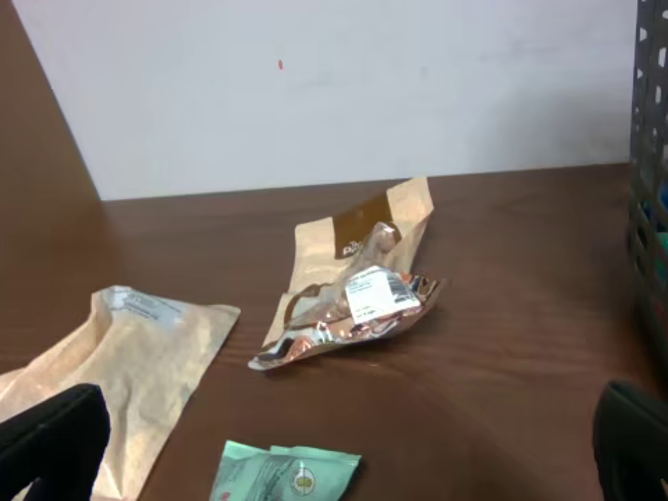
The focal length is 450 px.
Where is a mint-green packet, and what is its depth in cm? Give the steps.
Pixel: (283, 473)
Opposite edges: (219, 471), (354, 471)
Span in the image = 354 - 219 = 135 px
Actual span ≈ 7.7 cm
Depth = focal length · actual span / span in the image = 450 · 7.7 / 135 = 25.7 cm
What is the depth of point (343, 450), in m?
0.282
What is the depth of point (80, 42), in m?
0.616
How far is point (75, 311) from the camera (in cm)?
47.6
